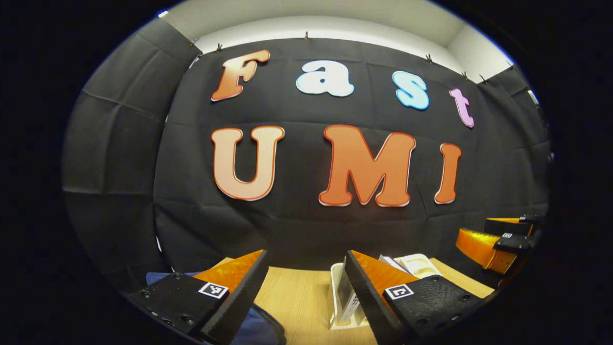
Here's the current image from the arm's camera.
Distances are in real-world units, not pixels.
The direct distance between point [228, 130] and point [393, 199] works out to 713 millimeters.
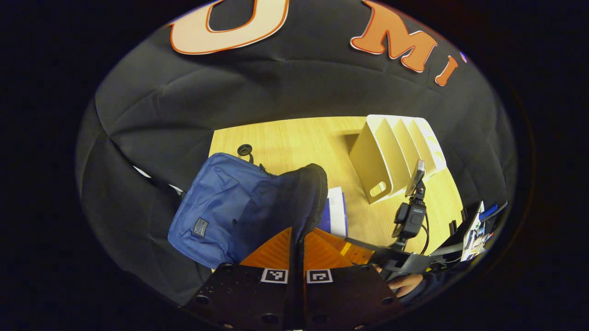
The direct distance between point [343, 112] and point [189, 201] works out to 661 millimeters.
